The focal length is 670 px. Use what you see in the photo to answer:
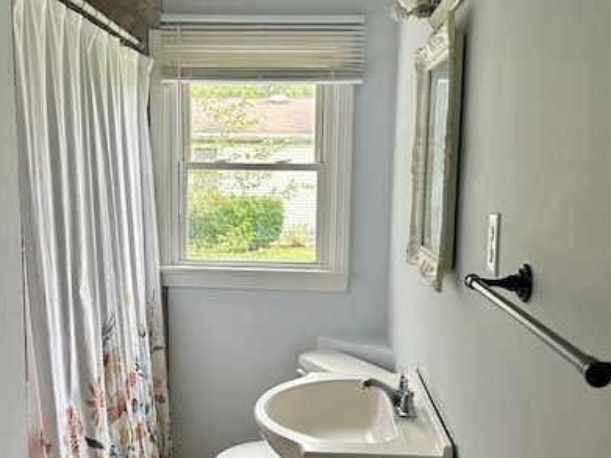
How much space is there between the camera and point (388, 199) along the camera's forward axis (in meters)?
2.99

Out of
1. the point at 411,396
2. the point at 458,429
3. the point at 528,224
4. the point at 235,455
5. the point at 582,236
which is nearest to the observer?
the point at 582,236

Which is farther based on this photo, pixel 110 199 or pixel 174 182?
pixel 174 182

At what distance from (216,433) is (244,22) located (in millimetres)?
1857

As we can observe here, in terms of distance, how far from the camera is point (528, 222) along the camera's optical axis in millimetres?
1096

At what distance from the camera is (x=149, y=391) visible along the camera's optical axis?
2.72 meters

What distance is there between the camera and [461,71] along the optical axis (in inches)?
63.2

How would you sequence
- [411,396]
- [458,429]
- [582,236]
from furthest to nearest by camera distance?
[411,396], [458,429], [582,236]

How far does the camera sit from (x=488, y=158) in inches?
53.9

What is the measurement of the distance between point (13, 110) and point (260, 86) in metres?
1.55

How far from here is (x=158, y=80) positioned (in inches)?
116

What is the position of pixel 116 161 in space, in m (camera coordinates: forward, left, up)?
(2.33, 0.66, 0.23)

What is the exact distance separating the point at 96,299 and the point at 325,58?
4.78 feet

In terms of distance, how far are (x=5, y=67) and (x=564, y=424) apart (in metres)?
1.37

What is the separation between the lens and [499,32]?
1.31 meters

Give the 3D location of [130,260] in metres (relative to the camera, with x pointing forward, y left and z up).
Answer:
(2.47, 0.65, -0.12)

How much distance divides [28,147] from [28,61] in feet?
0.73

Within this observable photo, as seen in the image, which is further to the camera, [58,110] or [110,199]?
[110,199]

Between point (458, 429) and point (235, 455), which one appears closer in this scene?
point (458, 429)

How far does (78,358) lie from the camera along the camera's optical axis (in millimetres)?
1941

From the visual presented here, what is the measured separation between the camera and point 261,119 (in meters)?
3.03

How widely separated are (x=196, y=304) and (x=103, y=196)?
100 centimetres

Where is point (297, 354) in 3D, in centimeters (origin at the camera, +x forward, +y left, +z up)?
(306, 4, -57)
